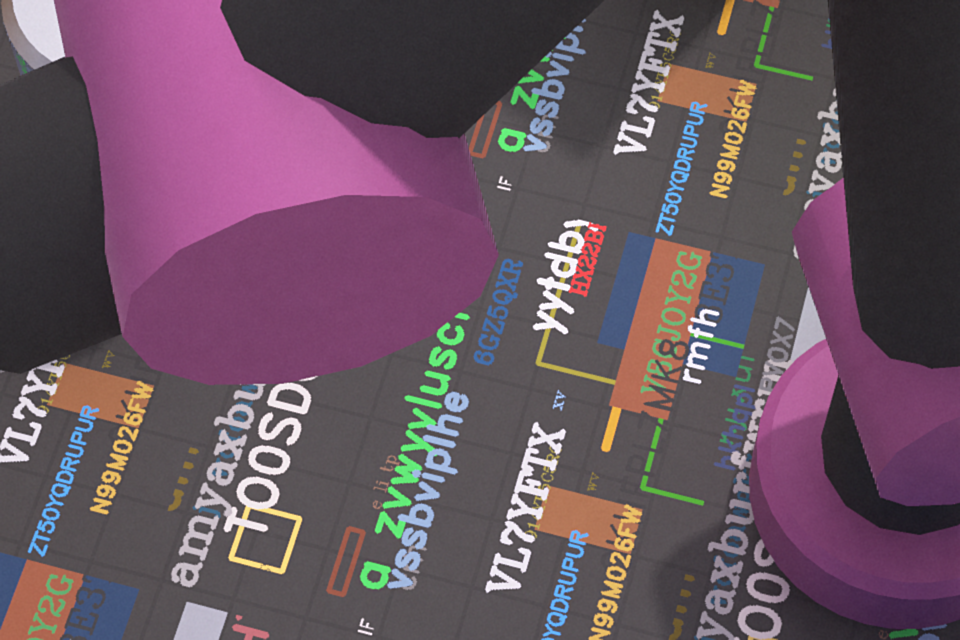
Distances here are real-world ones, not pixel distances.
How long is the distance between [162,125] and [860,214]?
217mm

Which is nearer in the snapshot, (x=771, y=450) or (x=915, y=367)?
(x=915, y=367)

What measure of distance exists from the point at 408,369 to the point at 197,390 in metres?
0.07

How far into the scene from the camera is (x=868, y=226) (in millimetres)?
616

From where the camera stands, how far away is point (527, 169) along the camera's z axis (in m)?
0.87

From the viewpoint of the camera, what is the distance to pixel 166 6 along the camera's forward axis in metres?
0.47

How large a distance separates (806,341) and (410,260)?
39.0 centimetres

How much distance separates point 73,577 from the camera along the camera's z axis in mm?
809

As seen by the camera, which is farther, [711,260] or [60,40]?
[711,260]

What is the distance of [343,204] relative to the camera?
449mm

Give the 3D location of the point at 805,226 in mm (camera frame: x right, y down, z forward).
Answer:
(92, -26, 711)

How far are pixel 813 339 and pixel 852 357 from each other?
0.501 ft

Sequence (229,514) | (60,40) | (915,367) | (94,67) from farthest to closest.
(229,514) → (60,40) → (915,367) → (94,67)

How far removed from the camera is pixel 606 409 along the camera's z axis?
83.4 centimetres

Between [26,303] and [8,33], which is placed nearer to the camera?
[26,303]

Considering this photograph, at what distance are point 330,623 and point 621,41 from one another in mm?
238

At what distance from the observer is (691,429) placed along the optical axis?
0.83 metres

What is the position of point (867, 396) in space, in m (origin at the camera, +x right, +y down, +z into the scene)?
(0.105, 0.021, 0.686)

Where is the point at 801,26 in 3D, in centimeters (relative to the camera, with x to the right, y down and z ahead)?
(11.4, -10.4, 89.9)

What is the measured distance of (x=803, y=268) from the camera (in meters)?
0.72

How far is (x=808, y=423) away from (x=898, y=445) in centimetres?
12.0

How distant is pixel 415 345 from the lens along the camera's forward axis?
845 mm

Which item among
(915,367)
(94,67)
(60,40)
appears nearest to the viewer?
(94,67)
